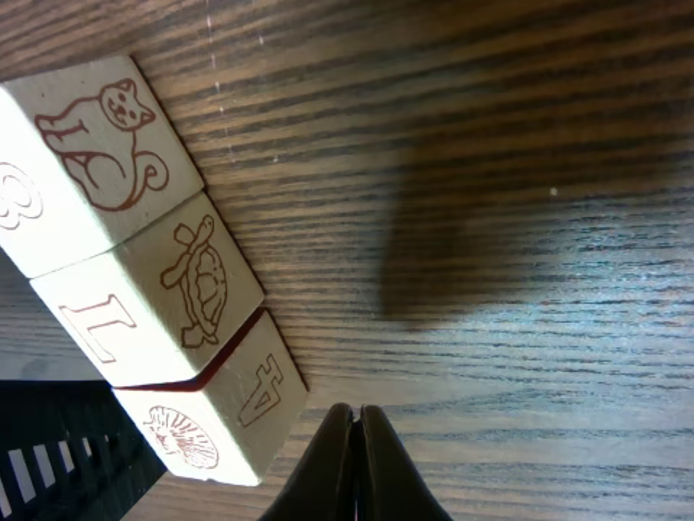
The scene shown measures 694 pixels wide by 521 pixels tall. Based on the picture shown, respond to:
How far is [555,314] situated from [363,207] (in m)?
0.044

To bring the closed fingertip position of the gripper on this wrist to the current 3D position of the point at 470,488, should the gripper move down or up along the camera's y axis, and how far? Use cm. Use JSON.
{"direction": "down", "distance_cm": 2.9}

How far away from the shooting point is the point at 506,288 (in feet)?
0.306

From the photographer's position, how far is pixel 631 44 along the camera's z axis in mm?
66

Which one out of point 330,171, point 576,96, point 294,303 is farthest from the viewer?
point 294,303

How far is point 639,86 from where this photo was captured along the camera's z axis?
68mm

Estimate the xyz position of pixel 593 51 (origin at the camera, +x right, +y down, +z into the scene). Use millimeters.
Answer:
(36, -31, 68)

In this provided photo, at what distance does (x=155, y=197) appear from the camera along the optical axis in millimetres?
94

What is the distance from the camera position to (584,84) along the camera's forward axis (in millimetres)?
70

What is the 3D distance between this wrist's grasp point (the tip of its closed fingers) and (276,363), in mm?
32

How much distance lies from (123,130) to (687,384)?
120mm

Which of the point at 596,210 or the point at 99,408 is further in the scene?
the point at 99,408

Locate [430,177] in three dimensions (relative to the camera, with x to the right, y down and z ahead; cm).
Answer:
(1.5, -1.5, 8.7)

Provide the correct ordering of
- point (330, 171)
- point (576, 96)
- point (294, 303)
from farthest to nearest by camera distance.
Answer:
point (294, 303)
point (330, 171)
point (576, 96)

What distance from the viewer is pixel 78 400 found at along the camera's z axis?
120 millimetres

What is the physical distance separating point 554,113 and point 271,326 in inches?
3.16

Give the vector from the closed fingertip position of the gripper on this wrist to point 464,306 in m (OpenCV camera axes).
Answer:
(0.024, -0.025, 0.004)

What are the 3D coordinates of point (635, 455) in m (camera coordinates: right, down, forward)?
(0.064, 0.043, 0.103)

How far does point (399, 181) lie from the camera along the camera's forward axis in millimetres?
89

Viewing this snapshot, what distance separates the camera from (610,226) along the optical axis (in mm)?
79

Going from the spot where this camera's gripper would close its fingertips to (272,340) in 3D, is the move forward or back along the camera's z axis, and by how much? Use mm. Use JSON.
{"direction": "forward", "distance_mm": 24}

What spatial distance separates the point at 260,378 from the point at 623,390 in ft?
0.262

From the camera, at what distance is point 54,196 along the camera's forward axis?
8.1 cm

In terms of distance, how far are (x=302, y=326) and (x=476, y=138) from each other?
6.4 centimetres

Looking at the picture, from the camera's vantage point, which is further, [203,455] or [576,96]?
[203,455]

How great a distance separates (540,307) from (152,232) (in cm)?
7.8
